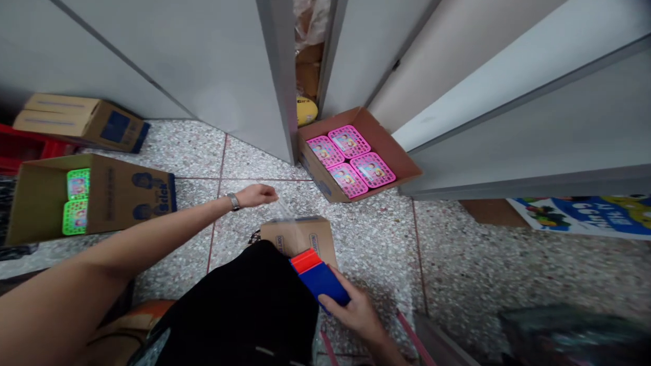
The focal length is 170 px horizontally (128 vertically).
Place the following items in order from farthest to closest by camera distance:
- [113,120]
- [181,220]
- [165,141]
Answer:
1. [165,141]
2. [113,120]
3. [181,220]

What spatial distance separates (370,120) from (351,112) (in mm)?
107

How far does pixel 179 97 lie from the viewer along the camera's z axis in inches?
34.03

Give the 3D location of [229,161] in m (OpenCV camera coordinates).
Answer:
(-0.644, -0.195, 1.001)

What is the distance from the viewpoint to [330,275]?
337 mm

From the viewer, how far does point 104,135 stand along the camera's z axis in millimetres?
701

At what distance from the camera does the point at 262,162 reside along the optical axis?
1.027 metres

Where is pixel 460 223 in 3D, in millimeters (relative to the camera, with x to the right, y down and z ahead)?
(789, 323, 1171)

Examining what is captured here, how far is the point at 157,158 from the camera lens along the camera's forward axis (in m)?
0.935

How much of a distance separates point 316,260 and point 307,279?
0.048 metres

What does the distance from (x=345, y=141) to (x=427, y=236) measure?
34.92 inches

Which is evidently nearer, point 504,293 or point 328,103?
point 328,103

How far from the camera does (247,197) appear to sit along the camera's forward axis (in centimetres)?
31.2

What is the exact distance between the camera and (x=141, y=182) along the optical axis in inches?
26.79

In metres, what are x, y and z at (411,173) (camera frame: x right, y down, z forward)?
(0.326, -0.050, 0.727)

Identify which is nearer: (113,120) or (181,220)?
(181,220)

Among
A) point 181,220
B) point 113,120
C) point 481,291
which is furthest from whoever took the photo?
point 481,291

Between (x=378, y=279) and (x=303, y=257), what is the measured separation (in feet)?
3.020

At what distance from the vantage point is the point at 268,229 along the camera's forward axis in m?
0.678

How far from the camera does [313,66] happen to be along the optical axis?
78.6 centimetres

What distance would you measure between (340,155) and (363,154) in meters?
0.106

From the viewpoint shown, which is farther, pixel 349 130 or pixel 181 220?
pixel 349 130

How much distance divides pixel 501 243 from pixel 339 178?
1.159m
